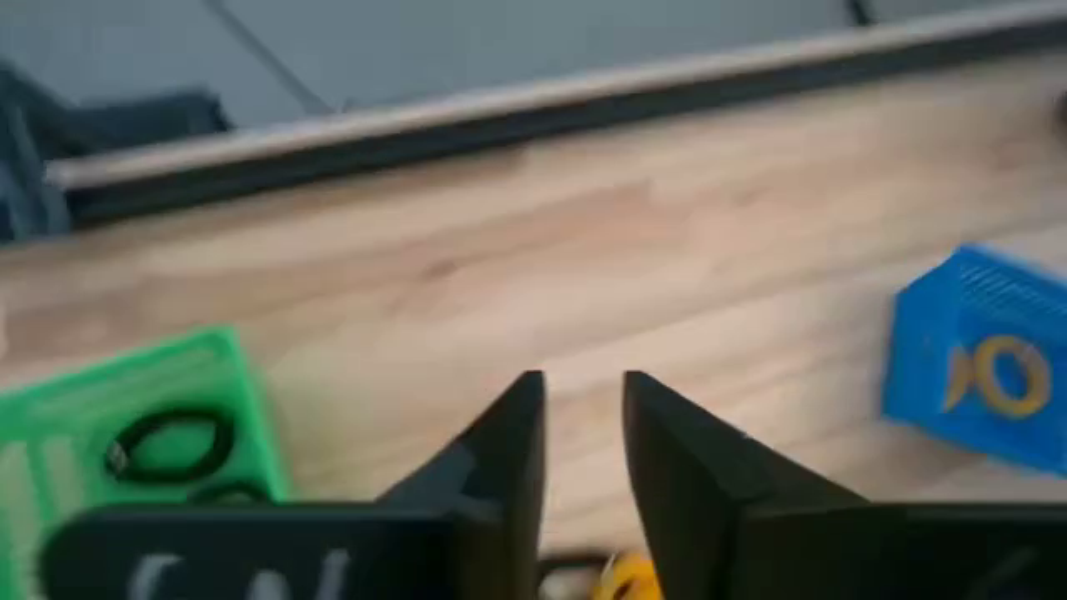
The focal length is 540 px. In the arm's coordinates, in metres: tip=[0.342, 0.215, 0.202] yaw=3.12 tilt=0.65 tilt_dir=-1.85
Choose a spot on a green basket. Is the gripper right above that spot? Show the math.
Green basket: at (64, 415)
Where the gripper would land: (487, 436)
Offset right in the picture ≈ -0.201 m
Offset up in the picture ≈ 0.007 m
Picture right, in the arm's axes = (cos(yaw), sin(yaw)) = (cos(3.12), sin(3.12)) = (-1.000, 0.022)
Picture up, in the arm's axes = (-sin(yaw), cos(yaw)) = (-0.022, -1.000)
Move = offset right * picture right + offset up * picture up = -0.201 * (-1.000, 0.022) + 0.007 * (-0.022, -1.000) = (0.201, -0.011) m
Target = tip + move = (0.342, 0.215) + (0.201, -0.011) = (0.543, 0.204) m
Length of the move = sqrt(0.201^2 + (-0.011)^2) = 0.201 m
Lined up (within 0.02 m)? 0.201 >= 0.02, so no
